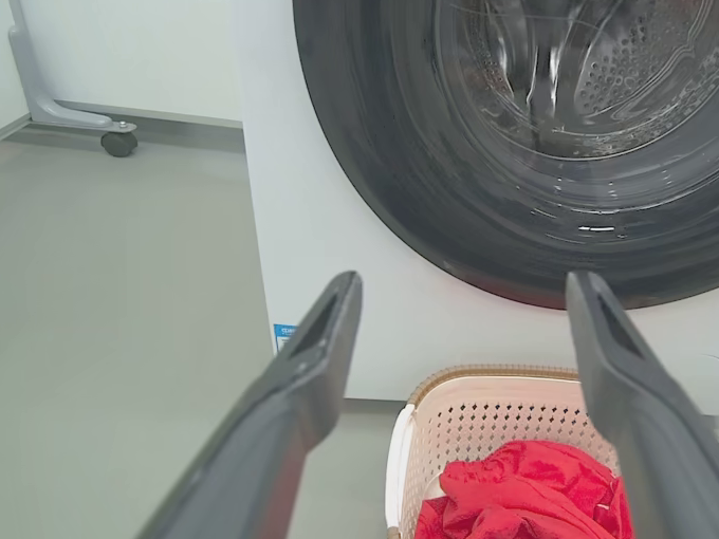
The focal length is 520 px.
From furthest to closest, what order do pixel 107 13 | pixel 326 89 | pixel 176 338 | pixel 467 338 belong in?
1. pixel 107 13
2. pixel 176 338
3. pixel 467 338
4. pixel 326 89

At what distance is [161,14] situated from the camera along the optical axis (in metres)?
1.150

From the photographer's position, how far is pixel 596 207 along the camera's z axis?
0.441 metres

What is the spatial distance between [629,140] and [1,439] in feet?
2.461

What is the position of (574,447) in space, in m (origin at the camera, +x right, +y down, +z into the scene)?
(0.230, 0.193, 0.518)

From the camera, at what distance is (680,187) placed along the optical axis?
1.399ft

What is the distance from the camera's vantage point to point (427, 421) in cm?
51.1

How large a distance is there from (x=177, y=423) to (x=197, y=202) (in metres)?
0.544

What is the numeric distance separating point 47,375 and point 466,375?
0.547 meters

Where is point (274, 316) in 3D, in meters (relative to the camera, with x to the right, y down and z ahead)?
(-0.088, 0.051, 0.582)

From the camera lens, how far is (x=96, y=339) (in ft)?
2.577

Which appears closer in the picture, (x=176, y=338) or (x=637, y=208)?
(x=637, y=208)

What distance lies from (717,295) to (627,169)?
178mm

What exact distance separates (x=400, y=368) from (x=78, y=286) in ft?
1.814

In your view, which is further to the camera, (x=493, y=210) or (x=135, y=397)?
(x=135, y=397)

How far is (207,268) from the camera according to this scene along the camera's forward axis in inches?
36.27

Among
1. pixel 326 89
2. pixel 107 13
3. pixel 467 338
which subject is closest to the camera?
pixel 326 89

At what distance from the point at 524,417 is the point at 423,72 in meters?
0.363

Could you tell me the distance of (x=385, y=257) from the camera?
0.513 meters

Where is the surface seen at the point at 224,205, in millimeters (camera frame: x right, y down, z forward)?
(-258, -126, 1085)

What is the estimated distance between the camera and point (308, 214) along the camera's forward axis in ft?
1.651

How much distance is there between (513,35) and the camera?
0.407m
